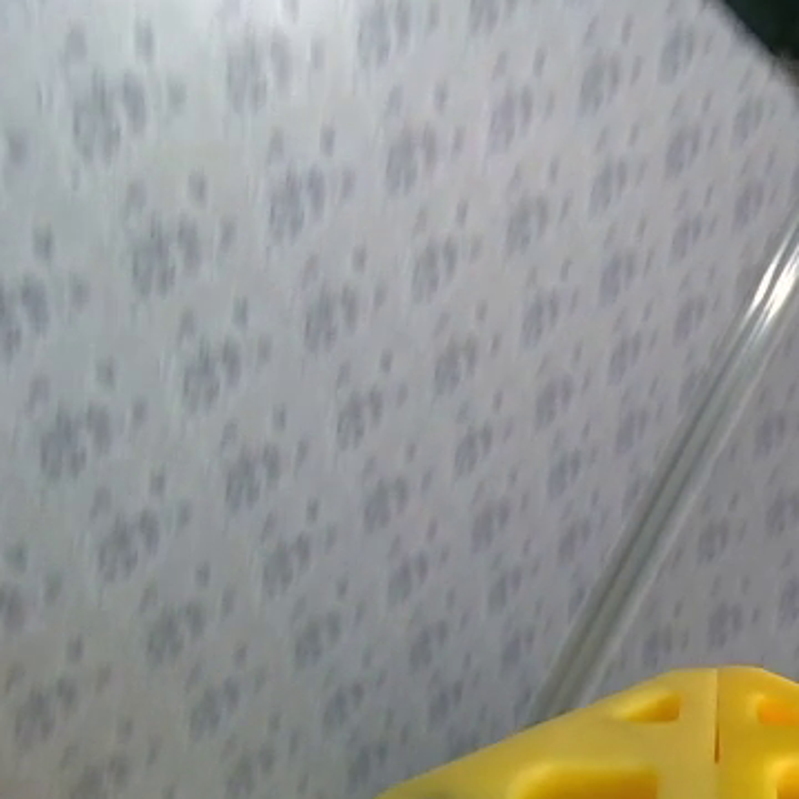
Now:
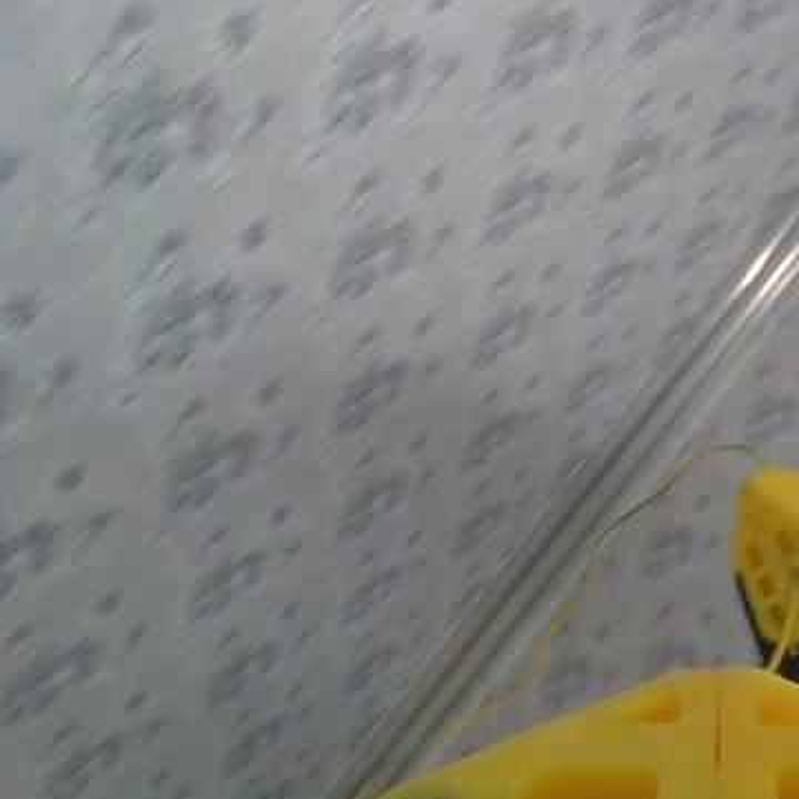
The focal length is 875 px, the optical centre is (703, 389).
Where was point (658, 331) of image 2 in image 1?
[676, 383]
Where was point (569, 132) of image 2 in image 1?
[565, 264]
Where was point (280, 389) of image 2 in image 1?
[418, 447]
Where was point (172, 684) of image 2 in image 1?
[385, 647]
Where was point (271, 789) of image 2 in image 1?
[464, 740]
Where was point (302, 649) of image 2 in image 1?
[465, 628]
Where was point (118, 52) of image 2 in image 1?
[309, 281]
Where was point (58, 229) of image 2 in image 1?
[293, 372]
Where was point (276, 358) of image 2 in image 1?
[412, 429]
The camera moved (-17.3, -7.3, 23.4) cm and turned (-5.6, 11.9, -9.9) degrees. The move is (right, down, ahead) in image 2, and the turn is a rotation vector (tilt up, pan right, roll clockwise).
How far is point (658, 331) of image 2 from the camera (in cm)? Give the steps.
Match in image 1: (676, 383)
Lens distortion: small
With the camera's turn undone = (676, 383) rotated by (5.6, -11.9, 9.9) degrees = (499, 275)
Parallax in x = 499 - 658 = -159 px
Pixels from centre = 499 - 703 = -204 px
Depth = (focal length * move right - pixels from centre * move ahead) / parallax = (875 * (-17.3) - (-204) * 23.4) / (-159) = (-15137.5 - (-4773.6)) / (-159) = -10363.9 / (-159) = 65.2 cm
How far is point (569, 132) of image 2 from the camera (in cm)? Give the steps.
Match in image 1: (565, 264)
Lens distortion: small
With the camera's turn undone = (565, 264) rotated by (5.6, -11.9, 9.9) degrees = (399, 126)
Parallax in x = 399 - 569 = -170 px
Pixels from centre = 399 - 703 = -304 px
Depth = (focal length * move right - pixels from centre * move ahead) / parallax = (875 * (-17.3) - (-304) * 23.4) / (-170) = (-15137.5 - (-7113.6)) / (-170) = -8023.9 / (-170) = 47.2 cm
